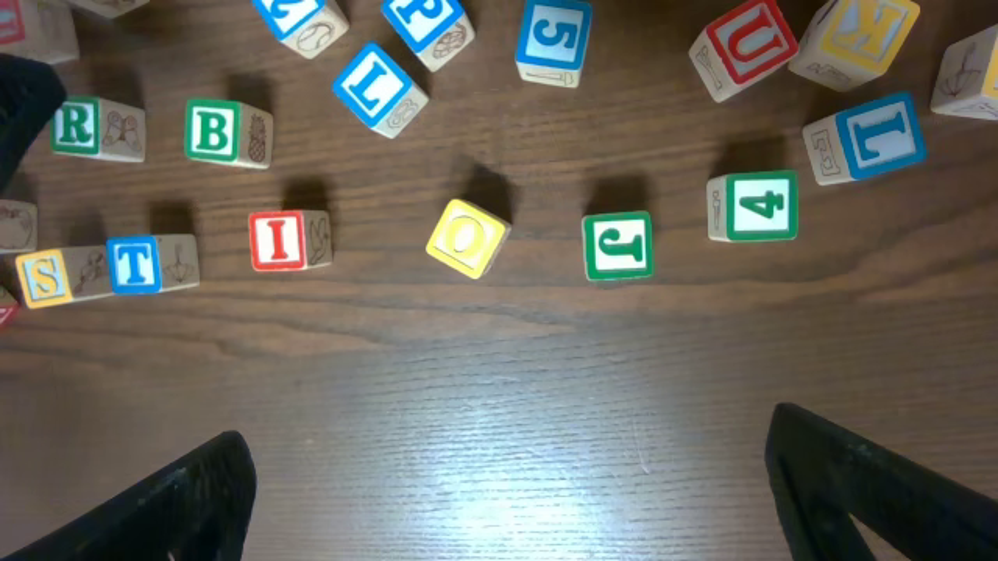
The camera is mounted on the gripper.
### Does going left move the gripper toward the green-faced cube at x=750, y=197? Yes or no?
no

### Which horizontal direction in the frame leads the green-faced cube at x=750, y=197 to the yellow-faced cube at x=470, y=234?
left

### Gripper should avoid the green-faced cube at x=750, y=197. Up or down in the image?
down

